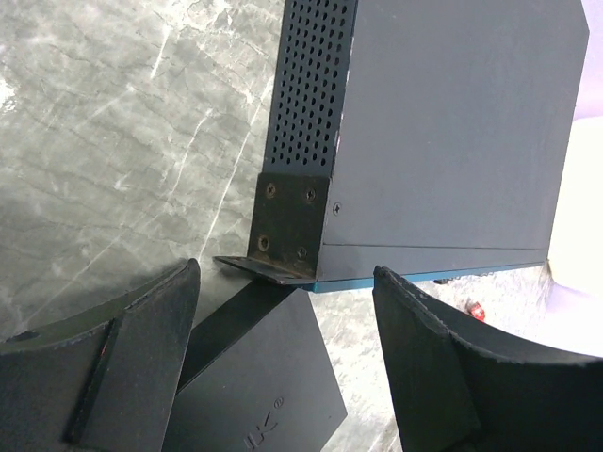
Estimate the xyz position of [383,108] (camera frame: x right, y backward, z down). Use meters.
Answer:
(0.037, -0.161, -0.053)

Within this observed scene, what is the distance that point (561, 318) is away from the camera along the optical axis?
77.6 cm

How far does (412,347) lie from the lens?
0.10 meters

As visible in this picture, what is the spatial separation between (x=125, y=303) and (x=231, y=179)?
0.254ft

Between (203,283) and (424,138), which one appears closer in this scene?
(203,283)

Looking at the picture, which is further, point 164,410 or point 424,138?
point 424,138

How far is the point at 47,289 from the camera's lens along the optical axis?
11.8 cm

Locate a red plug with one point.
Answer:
[476, 309]

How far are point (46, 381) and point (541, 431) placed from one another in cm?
7.7

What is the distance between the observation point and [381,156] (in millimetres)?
166

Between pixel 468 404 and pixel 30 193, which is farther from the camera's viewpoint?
pixel 30 193

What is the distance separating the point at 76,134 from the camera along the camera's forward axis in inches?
4.62

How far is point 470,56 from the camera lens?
218 millimetres

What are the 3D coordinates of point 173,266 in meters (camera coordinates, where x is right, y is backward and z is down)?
(-0.051, -0.148, 0.016)

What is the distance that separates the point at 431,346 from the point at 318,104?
10.3 cm

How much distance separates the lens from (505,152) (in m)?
0.29

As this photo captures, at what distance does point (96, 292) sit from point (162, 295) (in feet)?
0.11

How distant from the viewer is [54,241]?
0.12m
